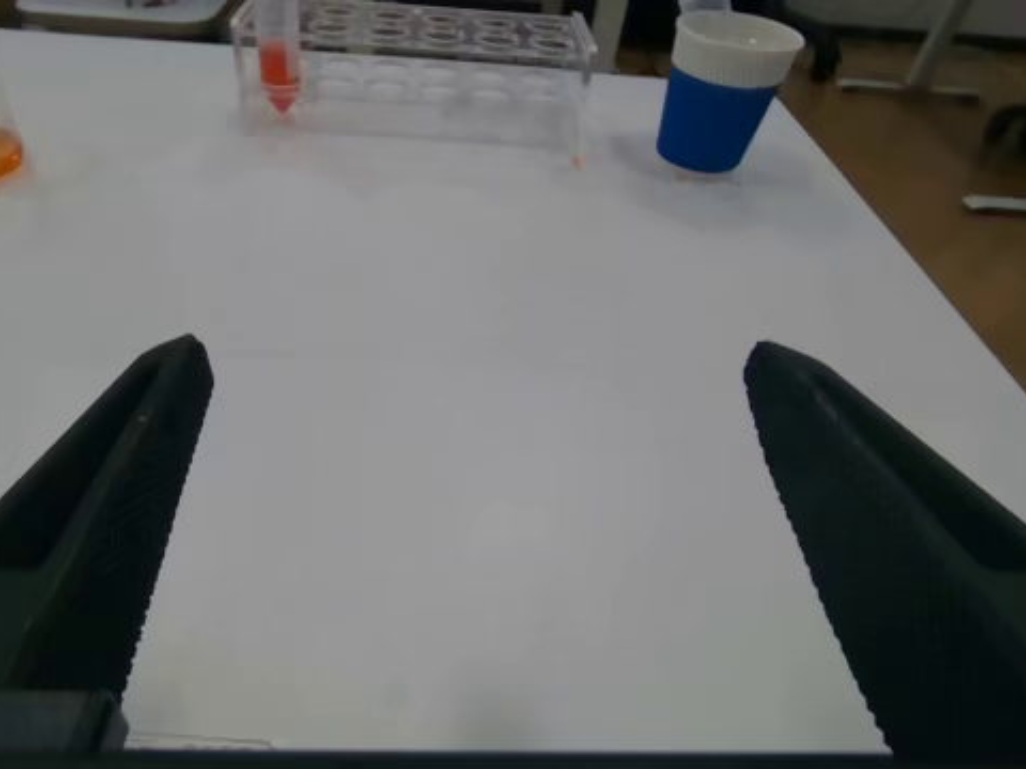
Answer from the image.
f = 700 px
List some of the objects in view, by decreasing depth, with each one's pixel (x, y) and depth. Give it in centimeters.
- clear plastic tube rack: [368, 67], 60.1 cm
- clear test tube: [276, 82], 48.5 cm
- blue paper cup: [727, 71], 42.6 cm

